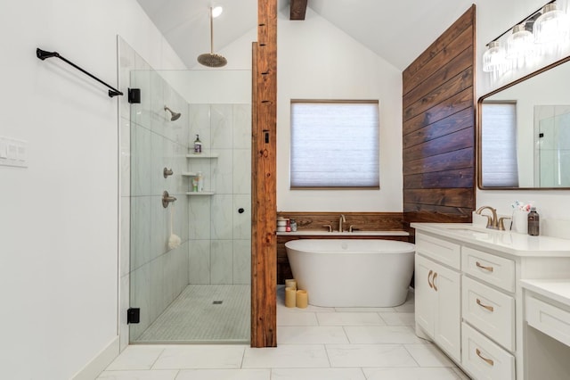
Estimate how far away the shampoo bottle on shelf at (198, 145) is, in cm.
255.7
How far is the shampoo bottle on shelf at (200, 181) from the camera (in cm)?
260.5
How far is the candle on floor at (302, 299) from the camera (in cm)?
296.1
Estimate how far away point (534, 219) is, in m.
1.789
